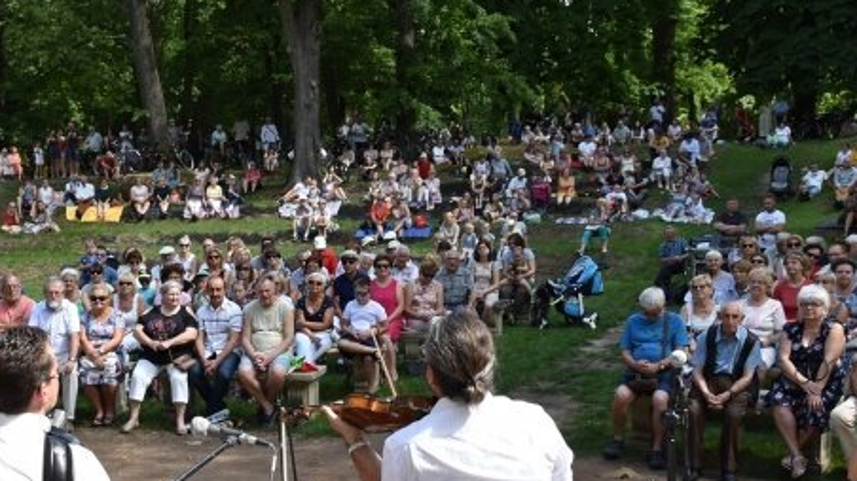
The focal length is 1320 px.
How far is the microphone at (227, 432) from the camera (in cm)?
451.6
